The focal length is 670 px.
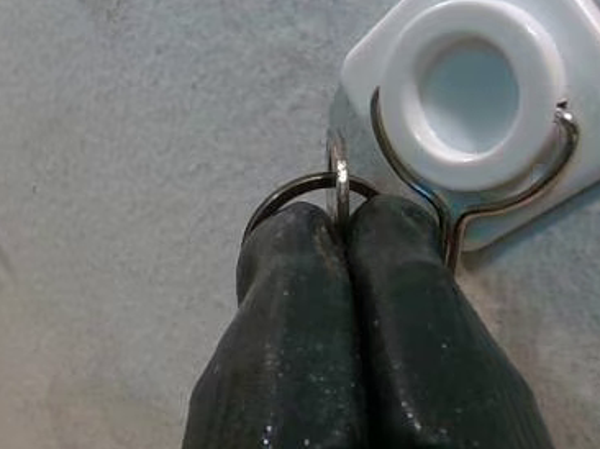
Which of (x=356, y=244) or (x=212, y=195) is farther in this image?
(x=212, y=195)

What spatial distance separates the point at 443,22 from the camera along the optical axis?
10.4cm

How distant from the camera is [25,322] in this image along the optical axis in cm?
24.7

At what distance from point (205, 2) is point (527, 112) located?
8.2cm

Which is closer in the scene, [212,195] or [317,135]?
[317,135]

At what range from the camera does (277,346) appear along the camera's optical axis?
0.064 metres

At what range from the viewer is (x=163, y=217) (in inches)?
6.94

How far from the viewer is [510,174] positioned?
102 millimetres

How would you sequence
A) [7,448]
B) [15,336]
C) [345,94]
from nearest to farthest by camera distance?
[345,94] < [15,336] < [7,448]

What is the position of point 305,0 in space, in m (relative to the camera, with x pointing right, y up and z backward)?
(0.001, 0.045, -0.130)

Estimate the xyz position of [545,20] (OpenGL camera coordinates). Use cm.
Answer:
(3.7, 3.1, -9.8)

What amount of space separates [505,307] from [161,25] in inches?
4.11

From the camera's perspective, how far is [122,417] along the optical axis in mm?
214

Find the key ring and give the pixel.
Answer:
[292, 192]

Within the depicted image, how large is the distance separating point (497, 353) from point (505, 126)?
0.044 m

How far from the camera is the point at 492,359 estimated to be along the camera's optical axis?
6.8 cm

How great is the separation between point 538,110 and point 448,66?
0.056ft

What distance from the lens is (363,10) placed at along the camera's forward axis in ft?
0.400
